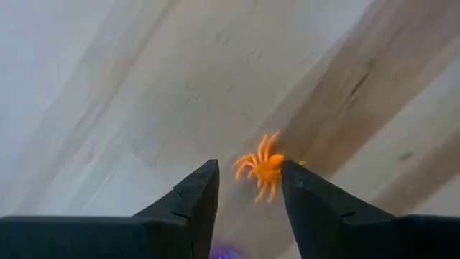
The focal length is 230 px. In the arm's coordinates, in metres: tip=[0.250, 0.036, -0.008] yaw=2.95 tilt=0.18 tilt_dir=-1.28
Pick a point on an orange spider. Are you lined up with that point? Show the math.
Orange spider: at (262, 167)
Spot straight below the gripper: (252, 166)
Gap right in the picture ≈ 0.005 m
Gap up in the picture ≈ 0.000 m
Picture right, in the arm's axes = (cos(yaw), sin(yaw)) = (cos(2.95), sin(2.95)) = (-0.982, 0.190)
Picture up, in the arm's axes = (-sin(yaw), cos(yaw)) = (-0.190, -0.982)
Move = gap right * picture right + gap up * picture up = 0.005 * (-0.982, 0.190) + 0.000 * (-0.190, -0.982) = (-0.005, 0.001) m
Goal = tip + move = (0.250, 0.036) + (-0.005, 0.001) = (0.245, 0.037) m
Distance to move = sqrt((-0.005)^2 + 0.001^2) = 0.005 m
Lined up (within 0.02 m)? 0.005 < 0.02, so yes
